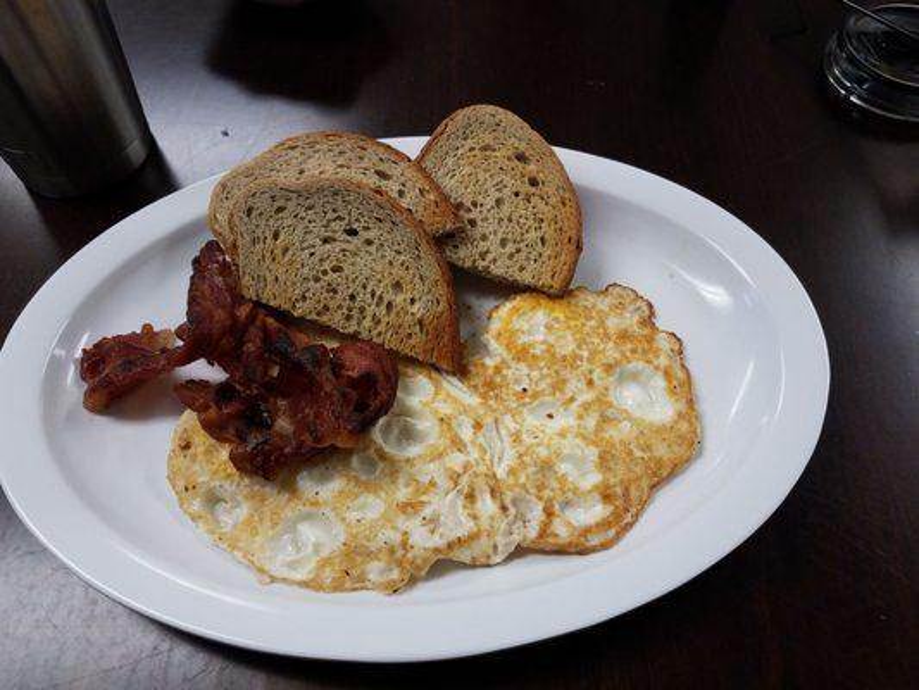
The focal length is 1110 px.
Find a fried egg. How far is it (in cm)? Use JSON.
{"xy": [468, 456], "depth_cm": 40.2}
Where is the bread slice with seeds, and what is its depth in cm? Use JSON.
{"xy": [337, 166], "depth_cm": 45.8}
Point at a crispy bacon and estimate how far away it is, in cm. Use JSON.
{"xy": [261, 373], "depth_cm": 40.1}
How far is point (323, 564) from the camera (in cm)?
38.3
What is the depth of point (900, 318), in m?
0.49
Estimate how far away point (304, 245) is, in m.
0.44
